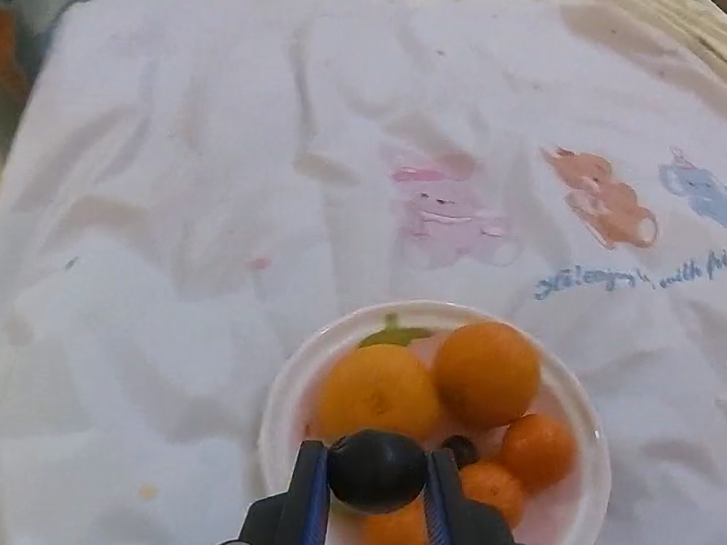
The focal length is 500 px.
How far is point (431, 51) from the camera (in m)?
0.567
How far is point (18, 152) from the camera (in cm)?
31.6
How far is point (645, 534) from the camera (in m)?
0.253
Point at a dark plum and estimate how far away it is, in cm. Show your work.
Position in the image: (376, 470)
Endpoints: (377, 430), (377, 514)
Size in the image = 514 − 430 = 84 px
True size ≈ 2.0 cm
Distance from the camera = focal length × true size / size in the image = 500 × 2.0 / 84 = 11.9 cm
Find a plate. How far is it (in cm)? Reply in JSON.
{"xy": [589, 464], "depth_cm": 27.0}
